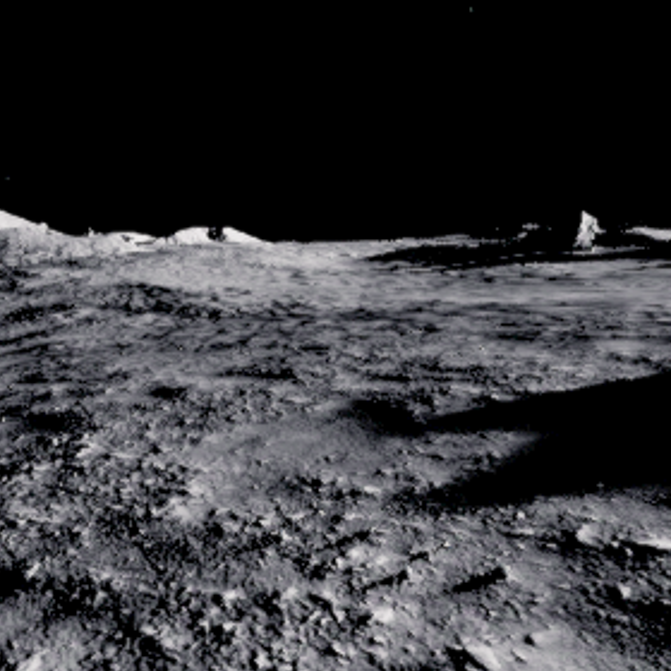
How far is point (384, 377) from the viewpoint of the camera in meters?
6.62

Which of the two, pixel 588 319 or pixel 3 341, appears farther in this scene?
pixel 3 341

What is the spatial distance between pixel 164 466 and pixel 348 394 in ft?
6.47

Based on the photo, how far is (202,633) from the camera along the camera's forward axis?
2.28 metres

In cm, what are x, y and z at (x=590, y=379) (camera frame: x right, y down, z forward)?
(193, 35, 572)

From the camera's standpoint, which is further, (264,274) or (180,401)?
(264,274)

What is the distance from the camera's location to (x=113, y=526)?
10.9 ft

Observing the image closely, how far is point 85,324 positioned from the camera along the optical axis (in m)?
16.8

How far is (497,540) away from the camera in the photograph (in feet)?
9.18

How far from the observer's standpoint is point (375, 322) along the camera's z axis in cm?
1288

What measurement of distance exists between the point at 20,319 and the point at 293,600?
722 inches

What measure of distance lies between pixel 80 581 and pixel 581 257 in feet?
136

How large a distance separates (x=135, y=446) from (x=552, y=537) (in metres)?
2.85

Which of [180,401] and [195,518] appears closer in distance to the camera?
[195,518]

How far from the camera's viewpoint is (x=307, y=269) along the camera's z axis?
38.2m

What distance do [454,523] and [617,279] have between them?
24.3 m

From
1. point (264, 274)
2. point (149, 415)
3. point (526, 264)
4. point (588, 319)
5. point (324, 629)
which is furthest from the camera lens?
point (526, 264)

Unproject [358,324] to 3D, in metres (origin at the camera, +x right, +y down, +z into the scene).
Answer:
(0.38, -0.15, 12.54)

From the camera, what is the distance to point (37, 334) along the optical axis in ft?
51.7

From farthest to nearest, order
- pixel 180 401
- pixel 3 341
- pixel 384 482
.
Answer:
pixel 3 341, pixel 180 401, pixel 384 482

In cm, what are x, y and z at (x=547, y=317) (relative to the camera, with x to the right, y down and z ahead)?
(304, -23, 1089)

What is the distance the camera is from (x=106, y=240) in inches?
2501

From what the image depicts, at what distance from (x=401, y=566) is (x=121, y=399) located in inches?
175
